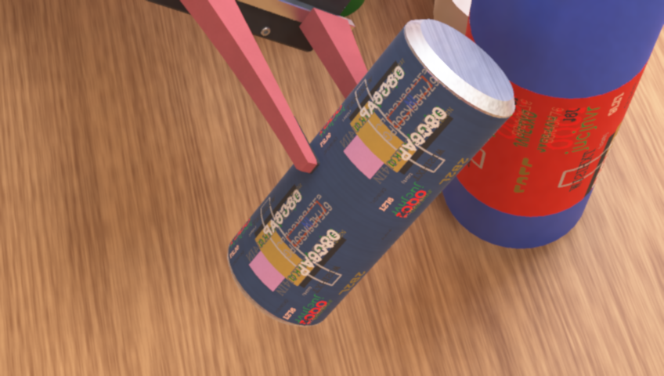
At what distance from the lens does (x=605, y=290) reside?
61.3cm

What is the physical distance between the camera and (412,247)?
2.053 feet

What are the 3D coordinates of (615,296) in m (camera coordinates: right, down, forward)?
(0.161, 0.062, 0.611)

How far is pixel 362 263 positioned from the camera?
0.44m

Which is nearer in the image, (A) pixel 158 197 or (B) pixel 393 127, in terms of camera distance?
(B) pixel 393 127

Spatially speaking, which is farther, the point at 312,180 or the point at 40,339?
the point at 40,339

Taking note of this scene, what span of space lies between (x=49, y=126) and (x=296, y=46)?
0.657 feet

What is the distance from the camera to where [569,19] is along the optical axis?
44.3 cm

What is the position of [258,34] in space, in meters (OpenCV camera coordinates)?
(-0.036, -0.075, 0.531)

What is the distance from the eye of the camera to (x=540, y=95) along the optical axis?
1.616 feet

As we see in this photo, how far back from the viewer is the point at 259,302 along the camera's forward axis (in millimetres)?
444

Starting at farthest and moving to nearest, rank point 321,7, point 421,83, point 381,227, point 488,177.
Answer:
point 488,177, point 321,7, point 381,227, point 421,83

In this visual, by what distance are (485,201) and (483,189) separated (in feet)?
0.04

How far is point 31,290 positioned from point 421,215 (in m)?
0.23

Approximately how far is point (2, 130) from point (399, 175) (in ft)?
1.14

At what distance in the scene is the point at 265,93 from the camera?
43.6 cm

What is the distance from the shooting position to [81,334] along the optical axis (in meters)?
0.60

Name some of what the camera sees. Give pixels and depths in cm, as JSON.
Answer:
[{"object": "can", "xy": [370, 172], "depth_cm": 40.8}]
